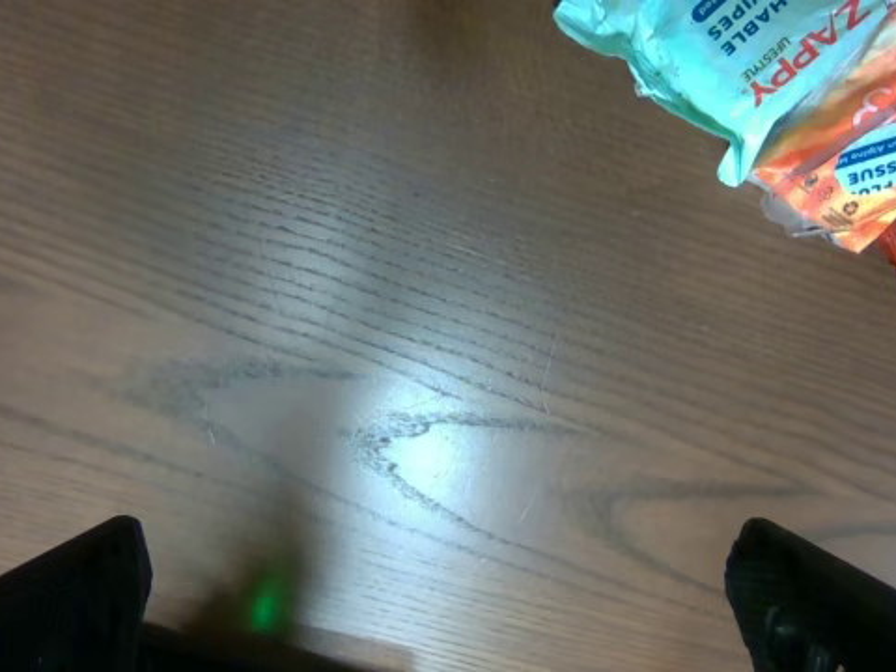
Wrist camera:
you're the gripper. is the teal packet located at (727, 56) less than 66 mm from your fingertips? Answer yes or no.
No
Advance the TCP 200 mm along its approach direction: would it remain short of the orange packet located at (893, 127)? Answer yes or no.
No
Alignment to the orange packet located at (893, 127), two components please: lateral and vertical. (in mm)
right by 141, up by 49
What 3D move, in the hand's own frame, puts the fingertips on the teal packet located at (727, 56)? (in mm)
right by 83, up by 68, forward by 119
